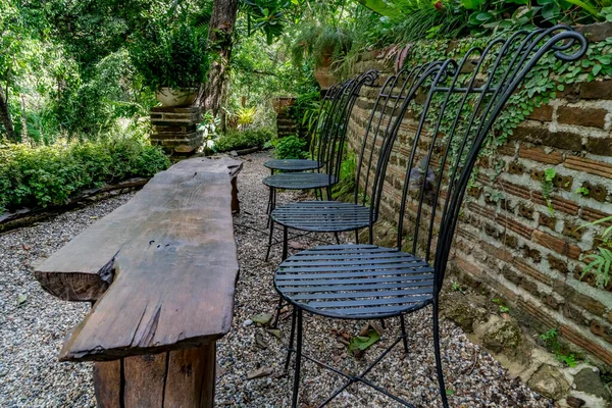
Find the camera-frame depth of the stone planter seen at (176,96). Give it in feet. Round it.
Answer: 16 feet.
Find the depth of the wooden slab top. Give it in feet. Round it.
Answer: 5 feet.
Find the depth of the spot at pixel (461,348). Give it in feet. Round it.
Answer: 6 feet.
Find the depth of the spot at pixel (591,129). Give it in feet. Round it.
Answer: 5 feet.
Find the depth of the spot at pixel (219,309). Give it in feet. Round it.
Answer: 4 feet.
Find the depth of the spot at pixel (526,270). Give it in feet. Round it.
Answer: 6 feet.
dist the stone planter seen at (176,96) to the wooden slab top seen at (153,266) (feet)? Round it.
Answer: About 12 feet, straight-line.
